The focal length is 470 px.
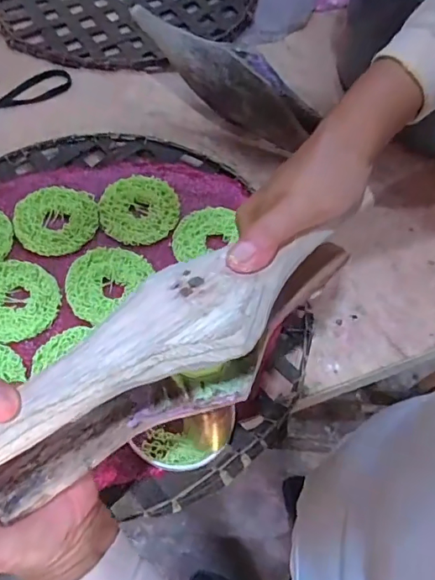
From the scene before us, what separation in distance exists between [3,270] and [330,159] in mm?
296

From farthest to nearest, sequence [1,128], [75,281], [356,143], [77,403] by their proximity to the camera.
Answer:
[1,128] → [75,281] → [356,143] → [77,403]

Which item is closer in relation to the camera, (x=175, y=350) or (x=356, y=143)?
(x=175, y=350)

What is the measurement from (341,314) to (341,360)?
0.046 m

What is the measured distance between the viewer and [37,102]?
551 mm

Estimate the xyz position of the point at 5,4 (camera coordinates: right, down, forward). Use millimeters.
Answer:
(-303, -404, 646)

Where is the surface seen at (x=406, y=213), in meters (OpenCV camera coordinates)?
(0.197, -0.081, 0.539)

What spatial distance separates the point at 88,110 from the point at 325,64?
1.097 feet

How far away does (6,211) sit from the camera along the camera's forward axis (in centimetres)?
45.3

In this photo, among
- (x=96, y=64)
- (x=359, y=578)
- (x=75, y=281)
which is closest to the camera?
(x=359, y=578)

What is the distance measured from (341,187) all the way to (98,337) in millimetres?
158

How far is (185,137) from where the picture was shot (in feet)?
1.830

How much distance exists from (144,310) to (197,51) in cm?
38.2

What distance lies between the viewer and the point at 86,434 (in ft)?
0.814

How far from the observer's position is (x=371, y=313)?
1.503ft

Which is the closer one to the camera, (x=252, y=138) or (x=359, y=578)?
(x=359, y=578)

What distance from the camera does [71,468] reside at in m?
0.236

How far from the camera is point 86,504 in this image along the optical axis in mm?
250

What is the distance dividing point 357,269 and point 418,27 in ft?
0.785

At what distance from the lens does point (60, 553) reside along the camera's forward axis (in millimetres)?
232

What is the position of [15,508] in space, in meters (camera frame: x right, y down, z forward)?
(-0.100, 0.108, 0.220)

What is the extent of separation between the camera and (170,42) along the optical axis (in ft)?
1.671
